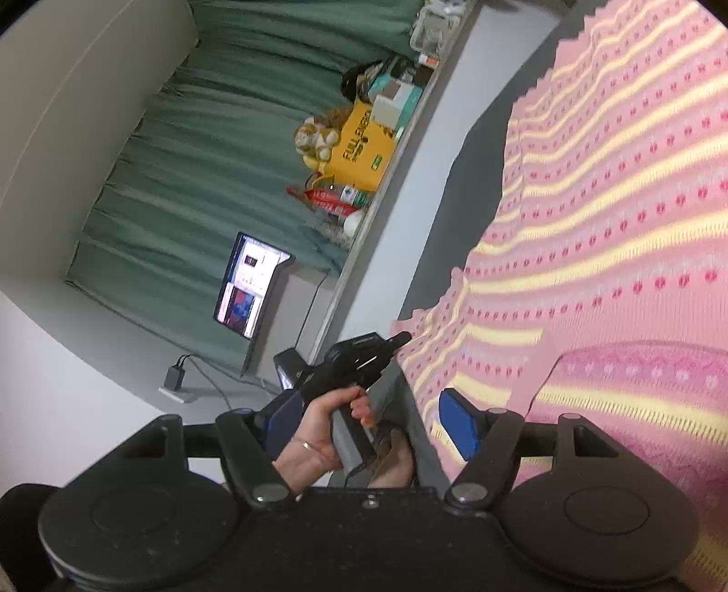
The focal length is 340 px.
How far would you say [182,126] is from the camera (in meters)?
1.315

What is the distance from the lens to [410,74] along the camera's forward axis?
1.112 meters

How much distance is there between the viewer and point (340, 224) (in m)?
1.336

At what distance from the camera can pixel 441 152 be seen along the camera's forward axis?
78.5 cm

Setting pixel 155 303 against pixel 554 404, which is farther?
pixel 155 303

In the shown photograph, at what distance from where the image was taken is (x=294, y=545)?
44 millimetres

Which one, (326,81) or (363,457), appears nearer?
(363,457)

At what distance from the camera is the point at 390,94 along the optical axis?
104.2cm

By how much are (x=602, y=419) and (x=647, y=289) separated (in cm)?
7.5

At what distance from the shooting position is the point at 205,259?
1402 mm

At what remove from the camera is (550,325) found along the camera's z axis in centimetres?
22.4

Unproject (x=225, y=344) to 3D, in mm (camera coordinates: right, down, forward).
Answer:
(-673, 120, 1469)

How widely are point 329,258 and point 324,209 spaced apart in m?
0.212

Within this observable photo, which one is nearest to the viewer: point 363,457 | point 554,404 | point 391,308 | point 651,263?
point 651,263

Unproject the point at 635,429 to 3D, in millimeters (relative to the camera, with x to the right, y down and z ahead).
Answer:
(128, 54, 120)

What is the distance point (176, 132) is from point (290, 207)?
0.772 m

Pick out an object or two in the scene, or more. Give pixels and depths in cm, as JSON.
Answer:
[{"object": "lit monitor", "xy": [250, 285], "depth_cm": 102.2}]

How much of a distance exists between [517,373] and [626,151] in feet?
0.634
